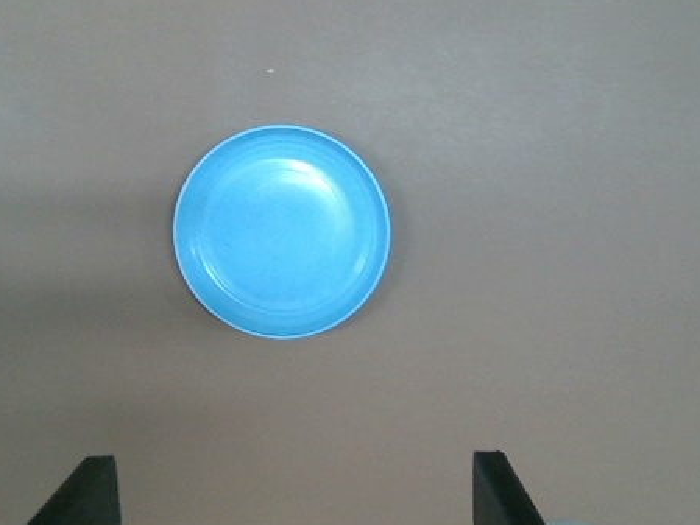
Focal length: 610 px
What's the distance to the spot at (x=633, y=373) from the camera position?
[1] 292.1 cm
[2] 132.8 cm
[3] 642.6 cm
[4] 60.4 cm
4
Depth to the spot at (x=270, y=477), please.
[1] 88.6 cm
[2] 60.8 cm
2
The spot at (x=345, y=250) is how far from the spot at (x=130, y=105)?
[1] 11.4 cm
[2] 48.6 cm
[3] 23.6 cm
3
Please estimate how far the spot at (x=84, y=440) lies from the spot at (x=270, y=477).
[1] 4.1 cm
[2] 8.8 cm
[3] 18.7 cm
3
